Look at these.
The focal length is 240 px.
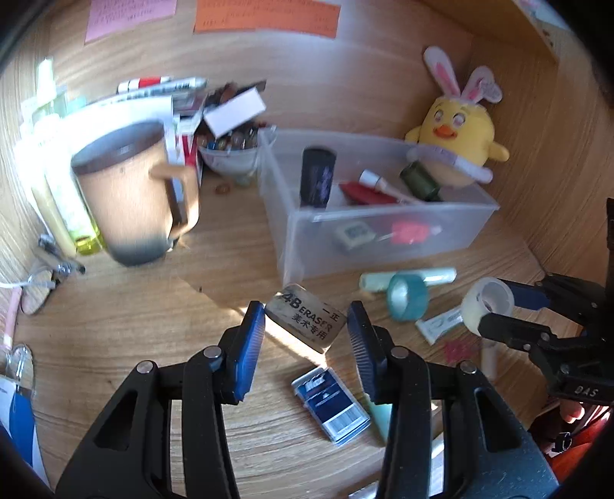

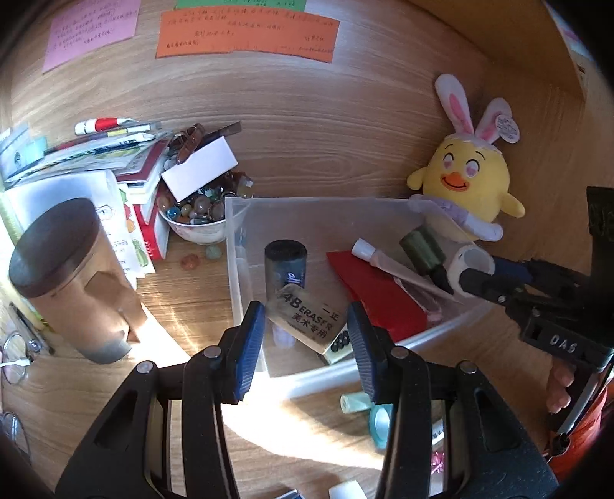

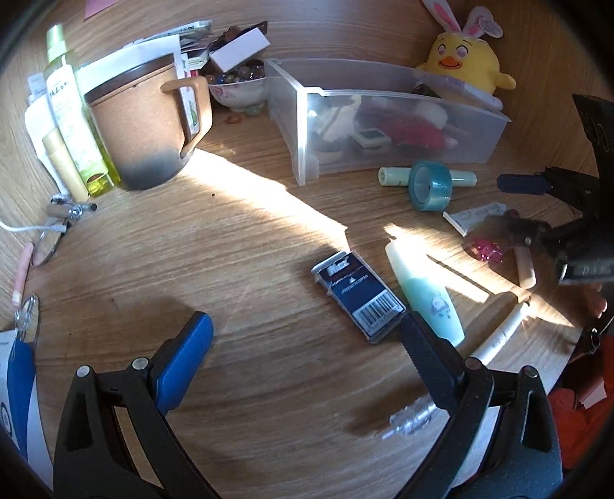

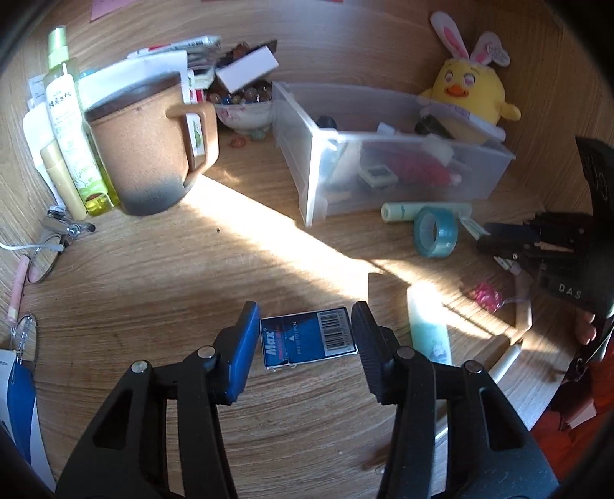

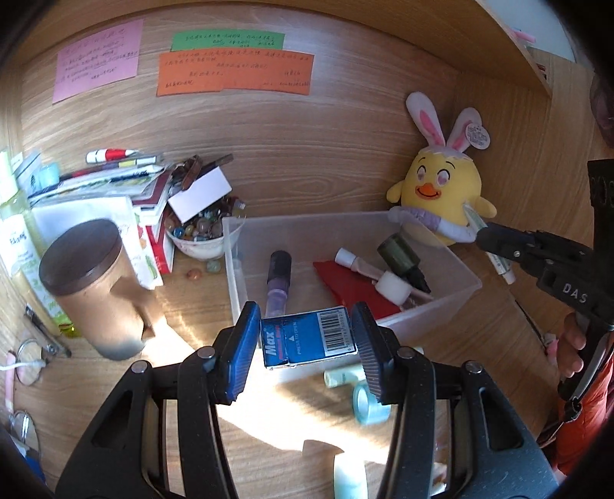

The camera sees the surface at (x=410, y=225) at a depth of 32.2 cm.
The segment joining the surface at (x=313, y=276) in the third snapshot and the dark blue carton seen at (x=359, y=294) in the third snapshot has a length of 2.9 cm.
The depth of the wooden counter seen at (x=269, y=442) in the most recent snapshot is 14.1 cm.
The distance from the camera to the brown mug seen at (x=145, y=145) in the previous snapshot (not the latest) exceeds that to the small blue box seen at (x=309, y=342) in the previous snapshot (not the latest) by 3.1 cm.
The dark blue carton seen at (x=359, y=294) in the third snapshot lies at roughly 12.1 cm from the camera.
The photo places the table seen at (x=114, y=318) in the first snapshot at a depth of 14.5 cm.
